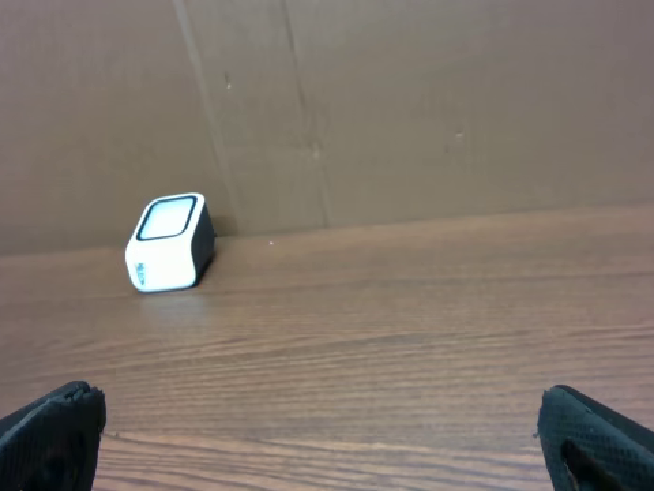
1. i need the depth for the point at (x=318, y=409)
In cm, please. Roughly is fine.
34 cm.
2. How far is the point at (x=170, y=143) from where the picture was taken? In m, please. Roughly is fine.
0.66 m.
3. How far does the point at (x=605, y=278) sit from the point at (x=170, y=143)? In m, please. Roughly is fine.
0.58 m.
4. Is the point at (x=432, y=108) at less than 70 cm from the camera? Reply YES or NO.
YES.
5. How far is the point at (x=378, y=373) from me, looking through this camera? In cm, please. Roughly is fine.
36 cm.
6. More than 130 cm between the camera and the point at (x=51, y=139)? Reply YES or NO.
NO.
